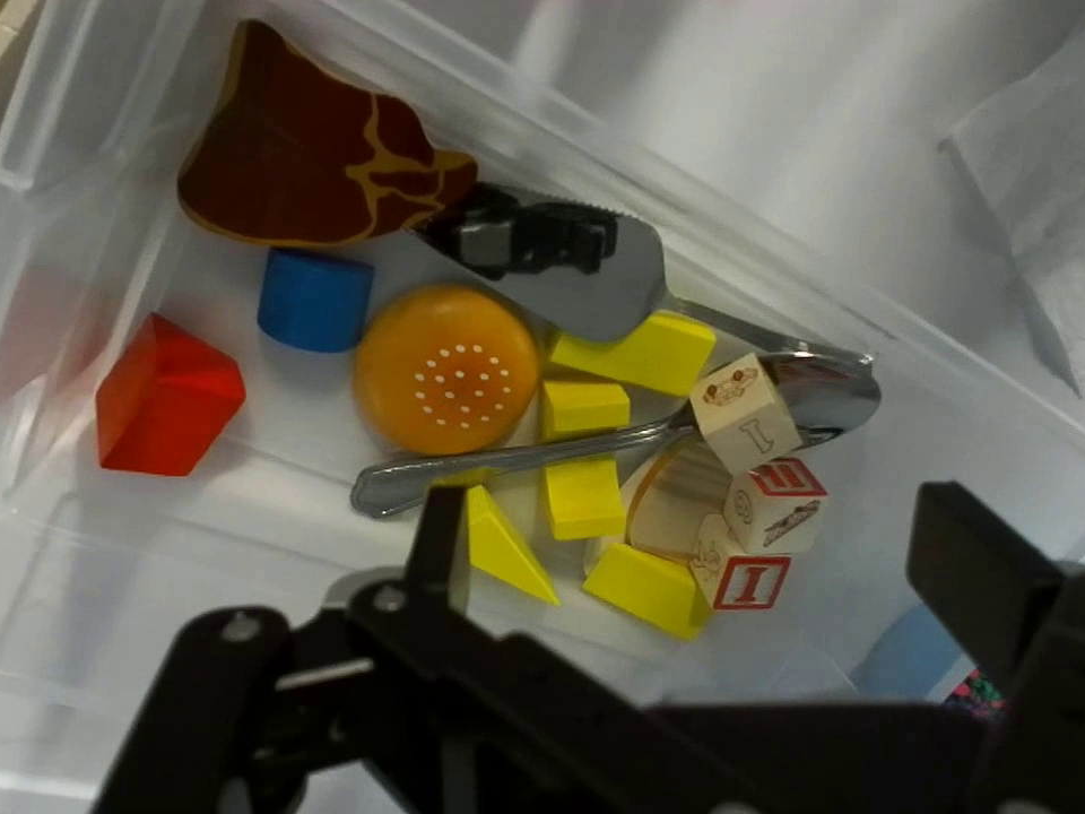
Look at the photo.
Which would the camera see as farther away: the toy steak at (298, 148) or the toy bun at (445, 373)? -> toy bun
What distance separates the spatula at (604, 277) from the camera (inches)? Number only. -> 11.9
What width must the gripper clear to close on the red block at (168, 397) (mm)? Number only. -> 43
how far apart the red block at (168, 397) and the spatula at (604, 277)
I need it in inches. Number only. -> 6.1
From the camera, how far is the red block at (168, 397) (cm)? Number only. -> 27.2
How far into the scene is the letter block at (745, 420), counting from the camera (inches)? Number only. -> 12.7
